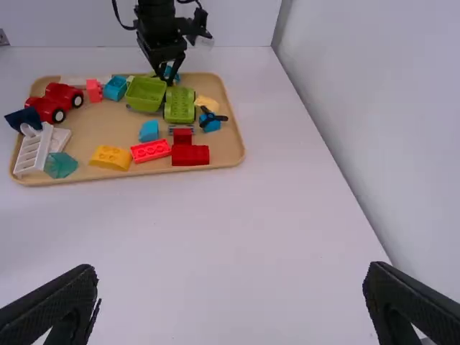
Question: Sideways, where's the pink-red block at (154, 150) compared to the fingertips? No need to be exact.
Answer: left: 0.13 m

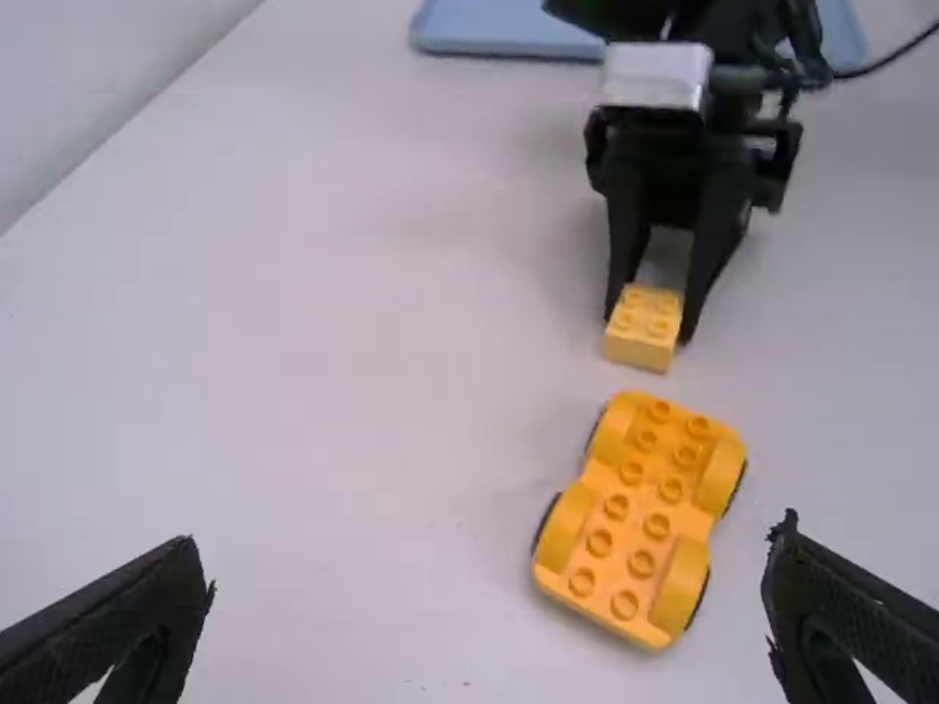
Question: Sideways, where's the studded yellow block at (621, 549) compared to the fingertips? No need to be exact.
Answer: right: 0.05 m

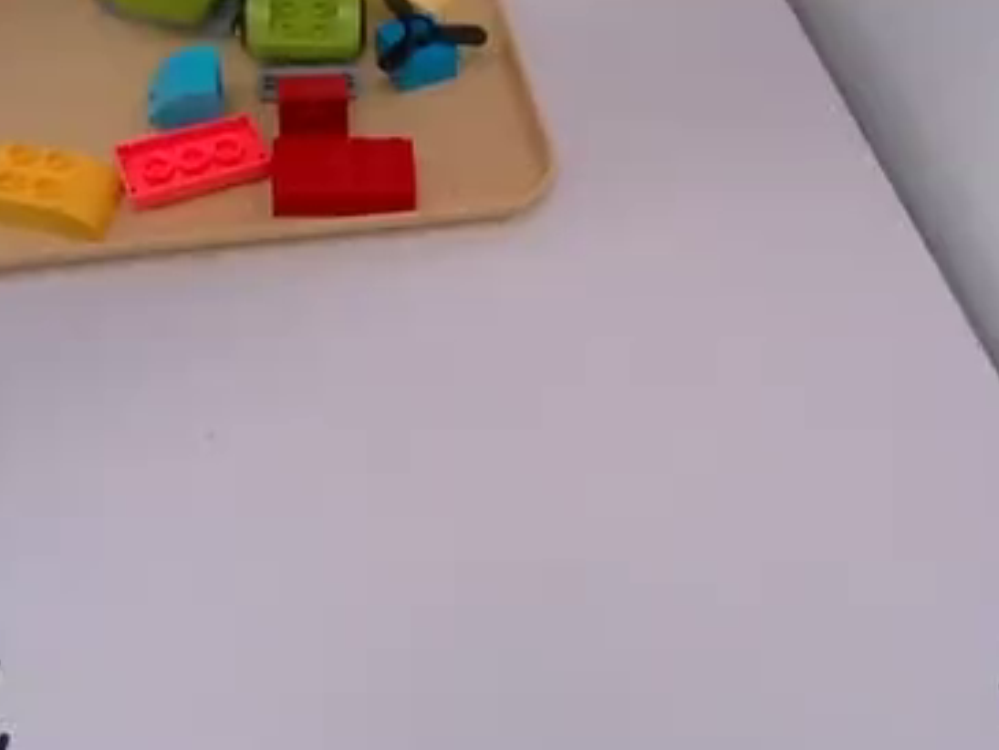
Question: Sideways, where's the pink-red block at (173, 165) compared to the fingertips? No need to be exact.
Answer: left: 0.15 m

